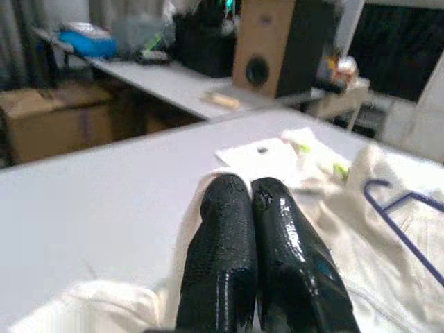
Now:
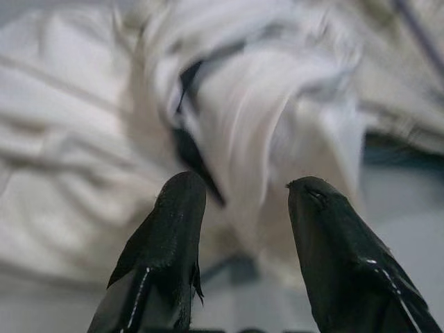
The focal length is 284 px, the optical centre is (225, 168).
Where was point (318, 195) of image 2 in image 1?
on the gripper
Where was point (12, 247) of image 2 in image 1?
out of view
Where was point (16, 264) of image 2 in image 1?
out of view
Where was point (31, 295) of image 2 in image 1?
out of view
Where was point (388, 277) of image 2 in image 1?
on the gripper
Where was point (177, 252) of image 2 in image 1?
on the gripper
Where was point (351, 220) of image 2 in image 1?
on the gripper
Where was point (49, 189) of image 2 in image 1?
out of view
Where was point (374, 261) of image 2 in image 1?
on the gripper
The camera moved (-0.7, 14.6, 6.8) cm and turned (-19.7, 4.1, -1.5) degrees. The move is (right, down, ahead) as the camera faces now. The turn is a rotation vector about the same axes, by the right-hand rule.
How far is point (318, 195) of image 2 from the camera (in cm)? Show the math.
In image 1: it moves with the camera, so can't triangulate
Estimated depth ~ 8.0 cm
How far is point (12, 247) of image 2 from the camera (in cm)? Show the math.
In image 1: out of view, so can't triangulate
Estimated depth ~ 12.0 cm
